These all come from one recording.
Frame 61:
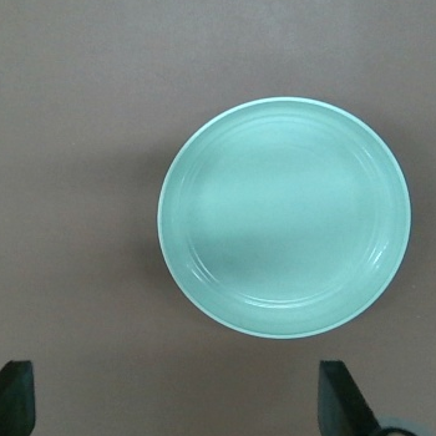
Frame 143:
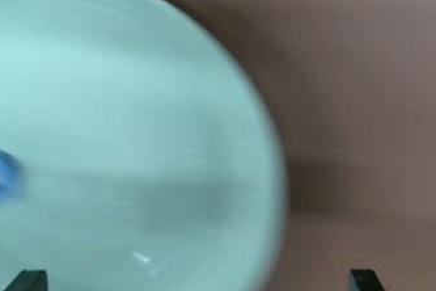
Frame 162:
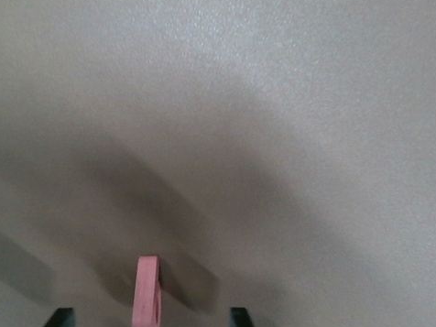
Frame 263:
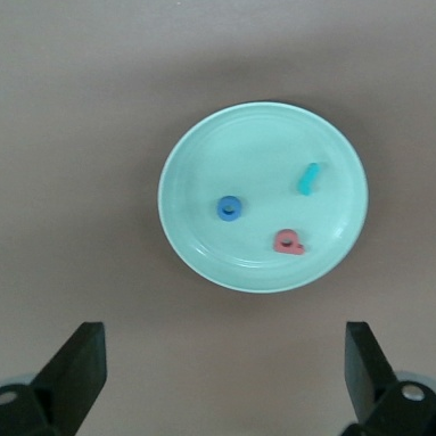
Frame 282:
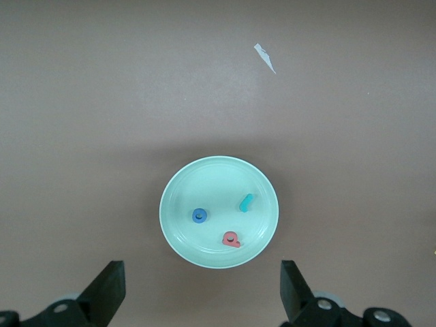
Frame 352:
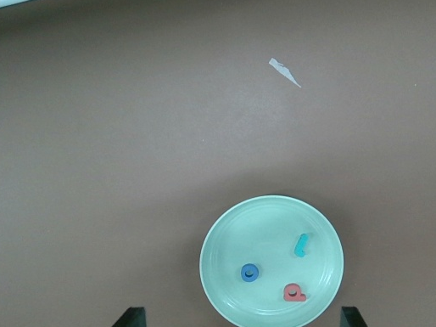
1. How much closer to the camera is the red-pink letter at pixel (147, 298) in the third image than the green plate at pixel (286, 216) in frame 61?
25.8 cm.
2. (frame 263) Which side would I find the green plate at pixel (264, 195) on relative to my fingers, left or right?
Right.
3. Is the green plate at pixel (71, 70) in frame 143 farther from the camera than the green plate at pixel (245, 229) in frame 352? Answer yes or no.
No.
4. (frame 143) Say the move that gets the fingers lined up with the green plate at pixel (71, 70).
Left 6.1 cm, up 6.5 cm.
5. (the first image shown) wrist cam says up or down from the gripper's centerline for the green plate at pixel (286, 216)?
Up.
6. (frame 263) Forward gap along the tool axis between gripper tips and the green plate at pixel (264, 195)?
27.9 cm.
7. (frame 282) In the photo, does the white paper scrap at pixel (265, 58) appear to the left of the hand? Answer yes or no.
No.
